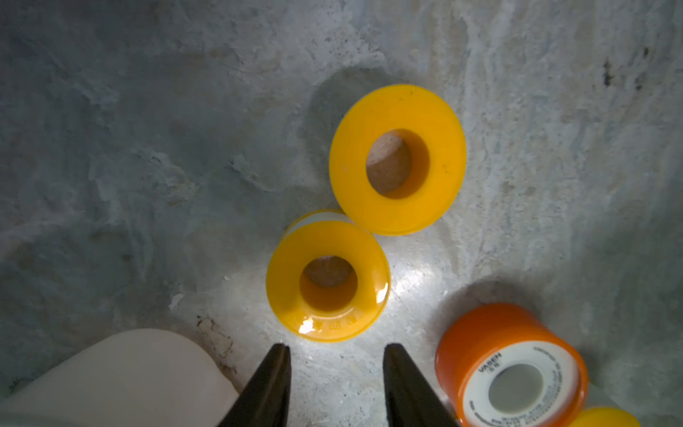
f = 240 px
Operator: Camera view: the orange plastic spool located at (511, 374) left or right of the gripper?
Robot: right
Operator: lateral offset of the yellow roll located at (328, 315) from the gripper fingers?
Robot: 0.5 centimeters left
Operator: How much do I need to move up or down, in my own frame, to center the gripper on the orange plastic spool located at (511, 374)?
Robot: 4.6 centimeters down
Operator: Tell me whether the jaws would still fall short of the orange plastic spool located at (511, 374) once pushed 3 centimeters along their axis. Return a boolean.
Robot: false
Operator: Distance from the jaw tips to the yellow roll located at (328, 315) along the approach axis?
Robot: 2.3 centimeters
